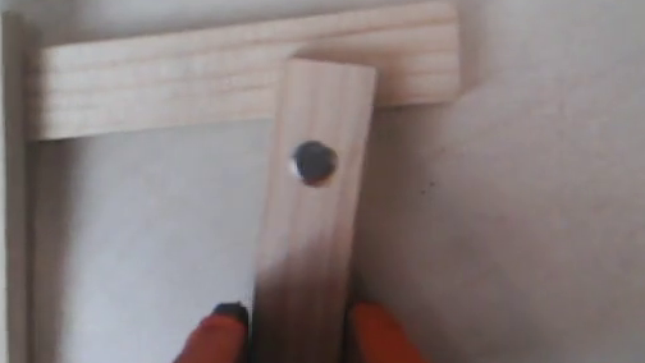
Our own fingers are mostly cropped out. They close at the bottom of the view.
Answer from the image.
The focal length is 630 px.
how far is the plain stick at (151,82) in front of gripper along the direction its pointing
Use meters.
0.015m
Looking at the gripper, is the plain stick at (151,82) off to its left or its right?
Left
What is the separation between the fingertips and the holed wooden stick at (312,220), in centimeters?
2.9cm
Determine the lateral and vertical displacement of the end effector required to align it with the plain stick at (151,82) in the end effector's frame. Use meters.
Left 0.027m, up 0.048m
